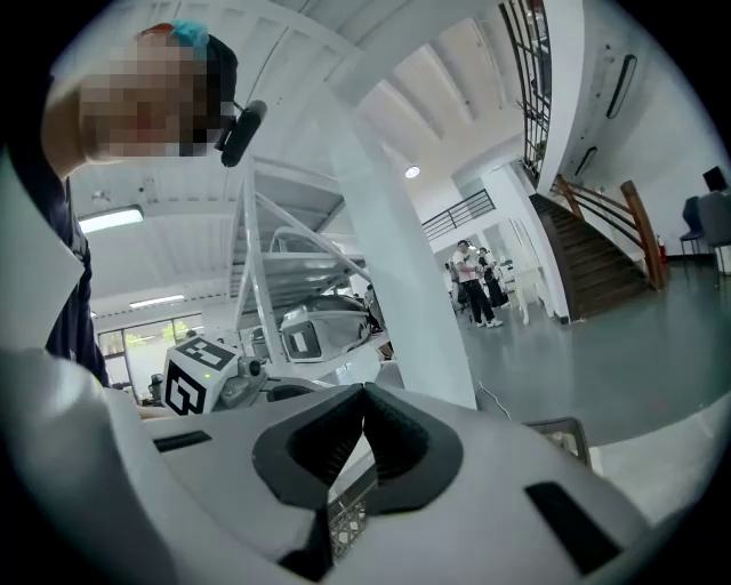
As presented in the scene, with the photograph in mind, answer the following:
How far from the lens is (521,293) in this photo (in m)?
1.94

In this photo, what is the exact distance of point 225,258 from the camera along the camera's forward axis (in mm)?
2429

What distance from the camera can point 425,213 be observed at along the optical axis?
547.0 cm

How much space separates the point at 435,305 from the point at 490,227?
208.28 inches

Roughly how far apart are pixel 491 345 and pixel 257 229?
2509 mm

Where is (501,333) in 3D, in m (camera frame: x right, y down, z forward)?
(1.939, 0.569, 2.067)

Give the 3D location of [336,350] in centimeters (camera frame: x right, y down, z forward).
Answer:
(-11.1, 20.8, 60.8)

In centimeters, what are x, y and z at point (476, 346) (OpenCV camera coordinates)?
(144.0, 69.9, 197.8)

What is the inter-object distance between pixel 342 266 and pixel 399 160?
16.794 ft

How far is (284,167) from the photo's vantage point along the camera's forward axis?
0.62 metres

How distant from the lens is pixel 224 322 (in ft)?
11.27

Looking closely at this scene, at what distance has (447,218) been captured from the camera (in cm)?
504.7

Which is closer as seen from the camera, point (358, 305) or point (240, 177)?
point (358, 305)

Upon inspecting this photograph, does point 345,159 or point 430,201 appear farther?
point 430,201

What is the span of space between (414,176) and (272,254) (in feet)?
20.02

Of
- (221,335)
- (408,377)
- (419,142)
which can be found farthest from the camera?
(419,142)

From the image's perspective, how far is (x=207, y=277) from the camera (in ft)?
8.02

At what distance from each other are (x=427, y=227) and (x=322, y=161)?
479.7 cm

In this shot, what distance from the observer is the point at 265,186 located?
64.5 cm

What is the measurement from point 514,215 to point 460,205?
317.0cm

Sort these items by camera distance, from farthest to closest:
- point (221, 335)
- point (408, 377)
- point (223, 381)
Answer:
point (221, 335)
point (408, 377)
point (223, 381)

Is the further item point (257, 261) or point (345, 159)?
point (345, 159)

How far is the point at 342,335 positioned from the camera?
0.65 m
